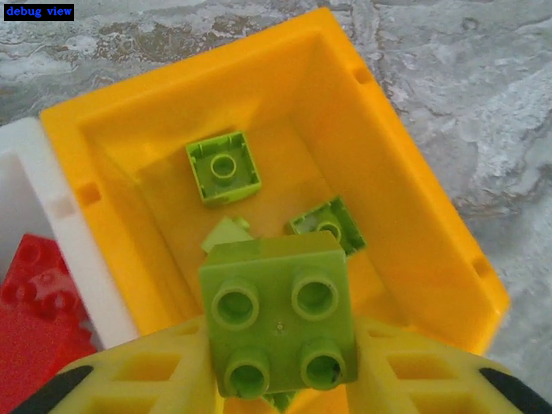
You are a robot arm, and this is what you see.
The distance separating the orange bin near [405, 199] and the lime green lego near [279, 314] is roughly eighty-nine millimetres.
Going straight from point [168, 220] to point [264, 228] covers fifty-three millimetres.
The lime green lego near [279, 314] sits seventy-four millimetres from the camera.
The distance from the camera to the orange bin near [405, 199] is one hundred forty millimetres.
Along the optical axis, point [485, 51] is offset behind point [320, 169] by forty-two millimetres.
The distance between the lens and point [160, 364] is seventy-one millimetres.
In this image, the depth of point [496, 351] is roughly two hundred three millimetres.
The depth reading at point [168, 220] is one hundred eighty-five millimetres.
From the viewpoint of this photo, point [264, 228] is one hundred ninety-three millimetres away.
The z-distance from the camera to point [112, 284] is one hundred seven millimetres.
